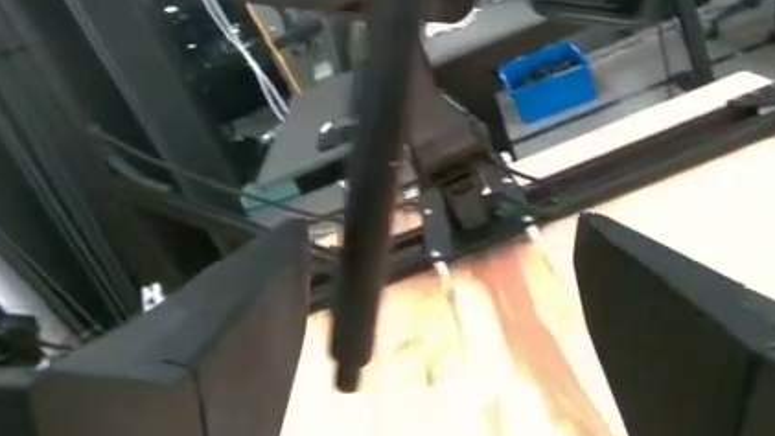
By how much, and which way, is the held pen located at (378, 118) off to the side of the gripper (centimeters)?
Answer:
1.1cm to the left.
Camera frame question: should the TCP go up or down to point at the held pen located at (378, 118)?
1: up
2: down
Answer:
1
